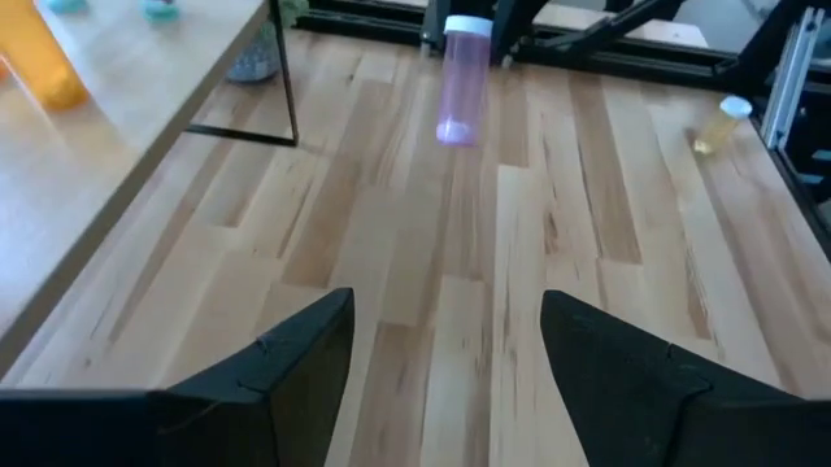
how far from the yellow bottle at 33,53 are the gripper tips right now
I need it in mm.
approx. 238 millimetres
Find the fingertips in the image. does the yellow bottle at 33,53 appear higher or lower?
higher
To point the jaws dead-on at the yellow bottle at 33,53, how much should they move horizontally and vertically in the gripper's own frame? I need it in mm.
left: 194 millimetres, up: 70 millimetres
